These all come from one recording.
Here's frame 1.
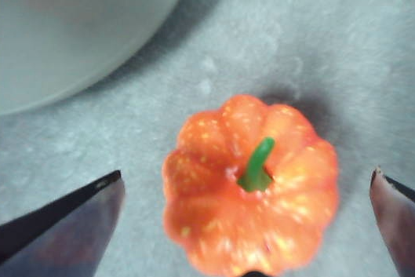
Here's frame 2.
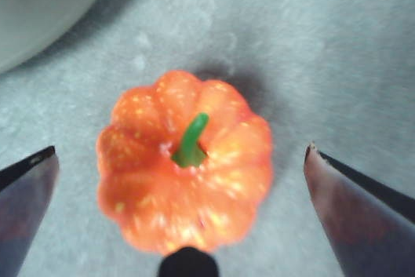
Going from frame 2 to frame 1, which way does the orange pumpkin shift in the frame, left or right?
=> Right.
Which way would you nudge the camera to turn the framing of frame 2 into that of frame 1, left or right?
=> Left.
